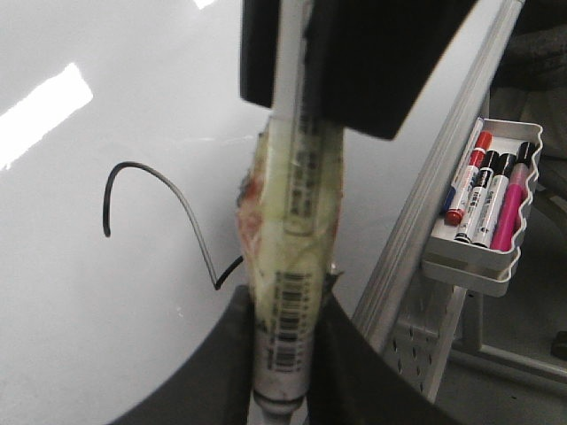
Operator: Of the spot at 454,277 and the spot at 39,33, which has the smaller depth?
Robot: the spot at 39,33
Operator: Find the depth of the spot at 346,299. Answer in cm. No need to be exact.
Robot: 22 centimetres
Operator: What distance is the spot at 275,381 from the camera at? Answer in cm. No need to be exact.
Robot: 10 centimetres
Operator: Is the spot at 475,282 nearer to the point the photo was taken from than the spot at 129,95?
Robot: nope
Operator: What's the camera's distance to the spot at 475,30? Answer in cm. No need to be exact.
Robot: 38 centimetres
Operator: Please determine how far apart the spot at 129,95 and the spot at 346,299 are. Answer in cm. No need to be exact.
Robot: 15 centimetres
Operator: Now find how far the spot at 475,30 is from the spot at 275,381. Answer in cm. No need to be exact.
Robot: 38 centimetres
